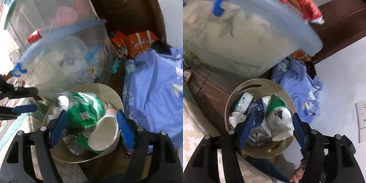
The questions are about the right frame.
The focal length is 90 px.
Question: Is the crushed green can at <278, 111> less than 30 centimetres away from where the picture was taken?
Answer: Yes.

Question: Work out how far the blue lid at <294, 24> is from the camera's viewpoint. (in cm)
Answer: 8.8

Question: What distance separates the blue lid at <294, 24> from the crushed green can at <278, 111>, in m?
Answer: 0.150

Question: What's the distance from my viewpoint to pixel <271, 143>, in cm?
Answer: 22.6

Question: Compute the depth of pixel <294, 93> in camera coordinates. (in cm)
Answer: 54.2

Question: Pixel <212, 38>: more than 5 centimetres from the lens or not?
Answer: Yes.

